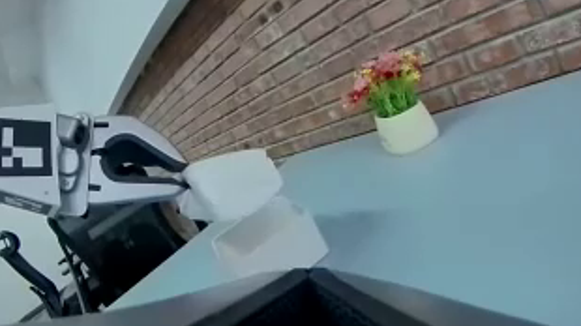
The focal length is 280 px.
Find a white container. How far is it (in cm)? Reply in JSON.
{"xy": [274, 238], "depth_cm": 32.0}
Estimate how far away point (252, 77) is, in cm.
95.1
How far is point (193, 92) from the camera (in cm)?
118.9
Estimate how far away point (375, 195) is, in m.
0.43
